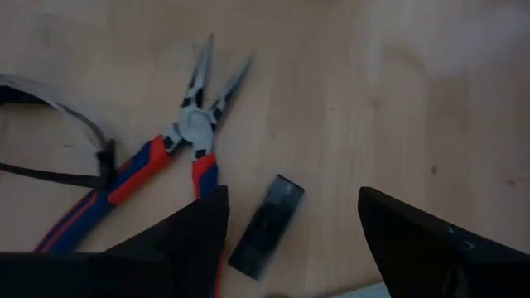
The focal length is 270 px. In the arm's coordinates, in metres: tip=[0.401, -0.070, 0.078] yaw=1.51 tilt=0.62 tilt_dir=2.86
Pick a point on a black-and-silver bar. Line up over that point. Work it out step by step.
Black-and-silver bar: at (267, 225)
Spot straight below the gripper: (266, 204)
Gap right in the picture ~ 0.001 m
Gap up in the picture ~ -0.013 m
Picture right, in the arm's axes = (cos(yaw), sin(yaw)) = (cos(1.51), sin(1.51)) = (0.061, 0.998)
Picture up, in the arm's axes = (-sin(yaw), cos(yaw)) = (-0.998, 0.061)
Move = gap right * picture right + gap up * picture up = 0.001 * (0.061, 0.998) + (-0.013) * (-0.998, 0.061) = (0.013, 0.000) m
Target = tip + move = (0.401, -0.070) + (0.013, 0.000) = (0.414, -0.070) m
Length of the move = sqrt(0.013**2 + 0.000**2) = 0.013 m
Lined up before the move (within 0.02 m)? 0.013 < 0.02, so yes
